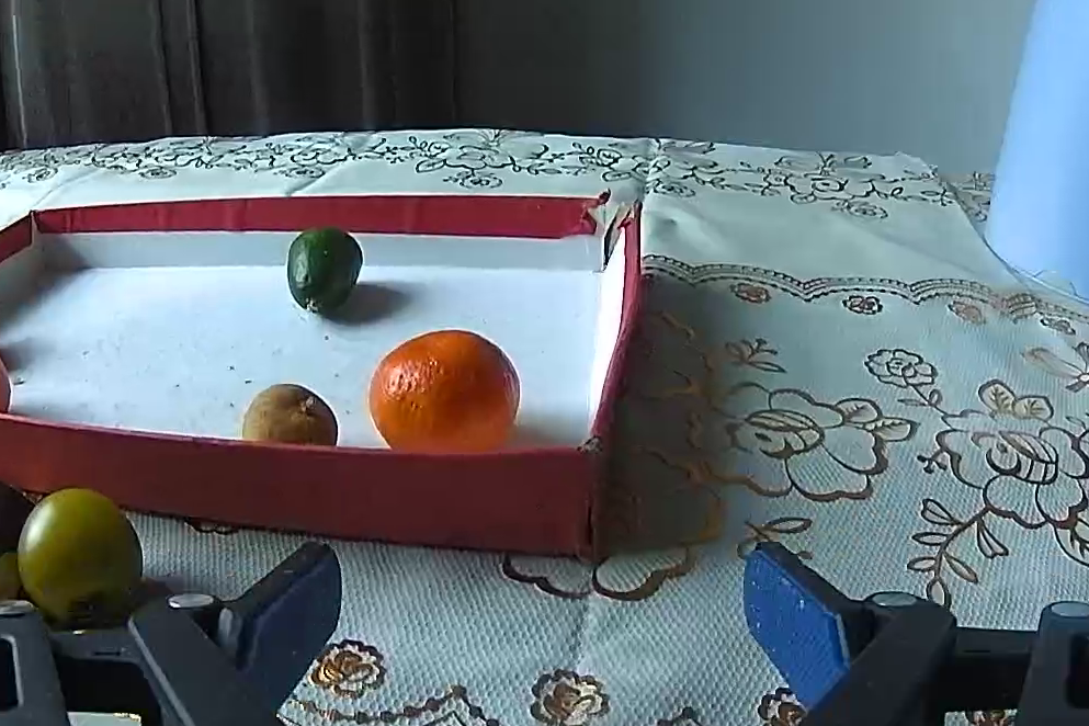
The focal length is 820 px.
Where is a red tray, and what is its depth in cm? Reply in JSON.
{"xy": [202, 480], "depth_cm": 20.8}
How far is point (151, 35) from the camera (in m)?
0.83
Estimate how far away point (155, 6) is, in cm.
81.8
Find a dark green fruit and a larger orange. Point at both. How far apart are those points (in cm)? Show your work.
Dark green fruit: pixel (325, 270), depth ≈ 32.5 cm
Larger orange: pixel (445, 390), depth ≈ 22.7 cm
Offset across the image ≈ 7.6 cm
Depth offset = 32.5 - 22.7 = 9.8 cm
Distance = √(offset across the image² + depth offset²) = √(7.6² + 9.8²) = 12.4 cm
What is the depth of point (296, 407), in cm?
23.1
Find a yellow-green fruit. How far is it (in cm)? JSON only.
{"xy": [78, 552], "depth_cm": 17.4}
